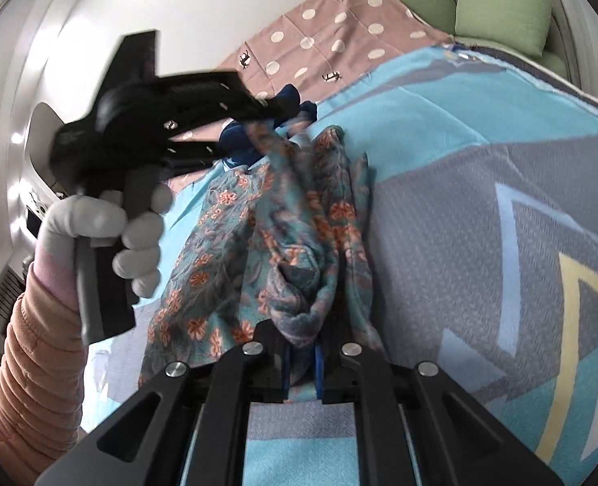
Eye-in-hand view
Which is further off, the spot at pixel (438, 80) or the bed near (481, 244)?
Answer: the spot at pixel (438, 80)
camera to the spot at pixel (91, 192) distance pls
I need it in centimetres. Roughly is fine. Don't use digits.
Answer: eleven centimetres
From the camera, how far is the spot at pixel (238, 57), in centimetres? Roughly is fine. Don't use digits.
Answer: ninety-eight centimetres
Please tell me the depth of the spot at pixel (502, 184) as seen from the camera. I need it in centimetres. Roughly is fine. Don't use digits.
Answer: twelve centimetres
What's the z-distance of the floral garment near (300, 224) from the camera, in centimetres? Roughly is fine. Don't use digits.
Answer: fourteen centimetres
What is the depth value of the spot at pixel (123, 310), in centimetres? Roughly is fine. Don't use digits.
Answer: twelve centimetres
